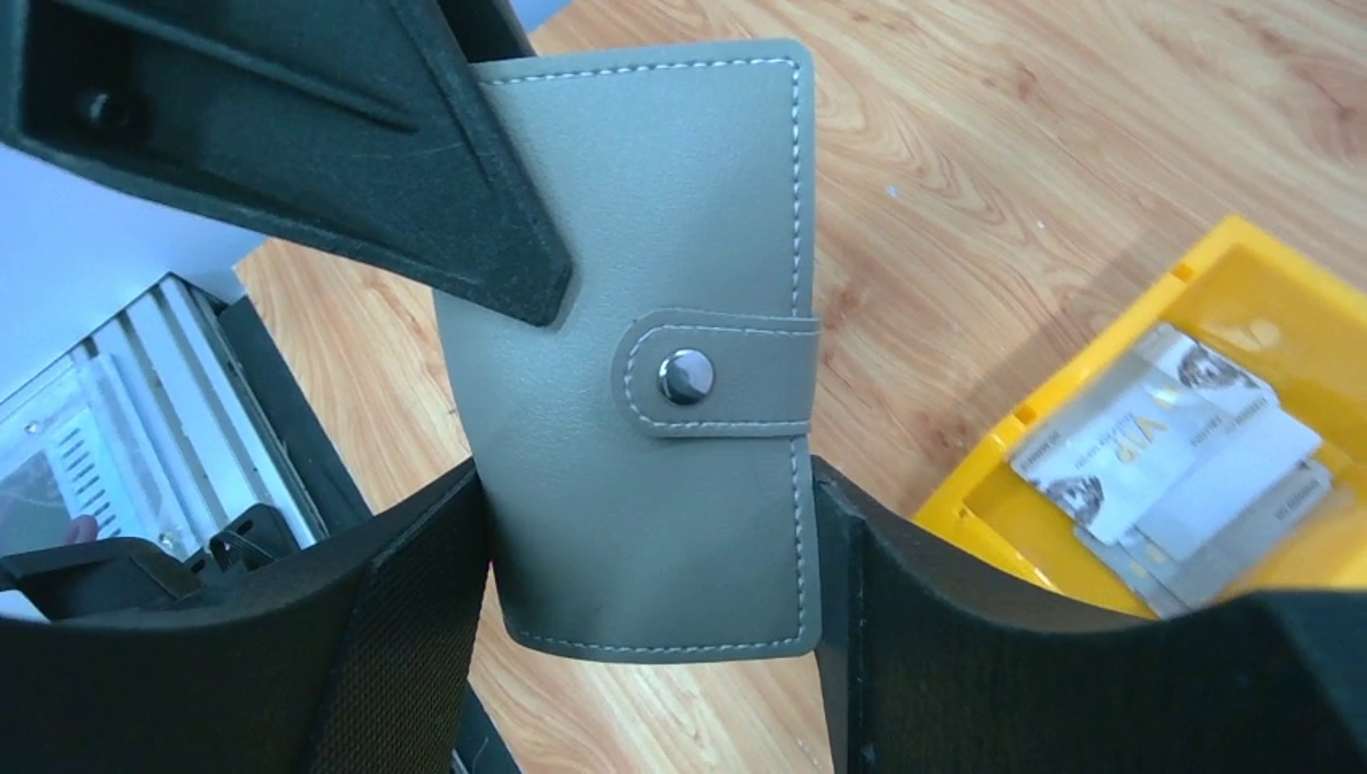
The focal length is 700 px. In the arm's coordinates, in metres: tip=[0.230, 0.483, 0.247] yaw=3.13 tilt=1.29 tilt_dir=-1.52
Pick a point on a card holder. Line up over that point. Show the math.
Card holder: pixel (634, 407)
Going straight down, the gripper lands at: (649, 474)
Offset right in the image ≈ 0.006 m (measured in the arm's xy plane; from this camera angle, the point appears left of the landing spot)
Offset up in the image ≈ 0.001 m
Image right, in the arm's axes = (cos(yaw), sin(yaw)) = (cos(3.13), sin(3.13)) = (-1.000, 0.012)
Image up, in the arm's axes = (-sin(yaw), cos(yaw)) = (-0.012, -1.000)
Move = offset right · image right + offset up · image up = 0.006 · (-1.000, 0.012) + 0.001 · (-0.012, -1.000) = (-0.006, -0.001) m
New position = tip + move = (0.230, 0.483) + (-0.006, -0.001) = (0.224, 0.482) m
Distance to move = √((-0.006)² + (-0.001)²) = 0.006 m
Already lined up (within 0.02 m)? 0.006 < 0.02, so yes
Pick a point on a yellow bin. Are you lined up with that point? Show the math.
Yellow bin: pixel (1274, 313)
Going straight down, the gripper lands at: (649, 474)
Offset right in the image ≈ 0.229 m
Offset up in the image ≈ 0.102 m
Image right, in the arm's axes = (cos(yaw), sin(yaw)) = (cos(3.13), sin(3.13)) = (-1.000, 0.012)
Image up, in the arm's axes = (-sin(yaw), cos(yaw)) = (-0.012, -1.000)
Move = offset right · image right + offset up · image up = 0.229 · (-1.000, 0.012) + 0.102 · (-0.012, -1.000) = (-0.230, -0.099) m
New position = tip + move = (0.230, 0.483) + (-0.230, -0.099) = (0.000, 0.384) m
Distance to move = √((-0.230)² + (-0.099)²) = 0.250 m
Lined up (within 0.02 m)? 0.250 ≥ 0.02, so no
